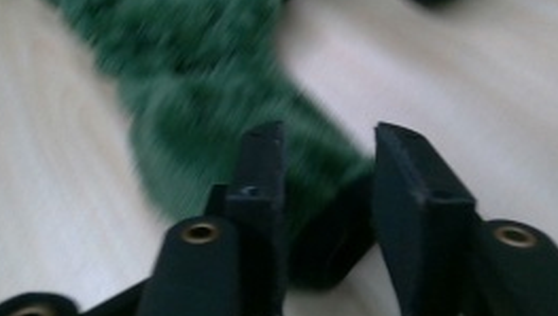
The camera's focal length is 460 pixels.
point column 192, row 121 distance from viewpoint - 5.4 in
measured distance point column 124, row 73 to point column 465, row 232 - 5.5 in
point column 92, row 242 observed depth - 6.2 in
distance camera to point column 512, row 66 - 6.3 in
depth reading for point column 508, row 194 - 5.6 in
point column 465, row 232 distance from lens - 2.8 in
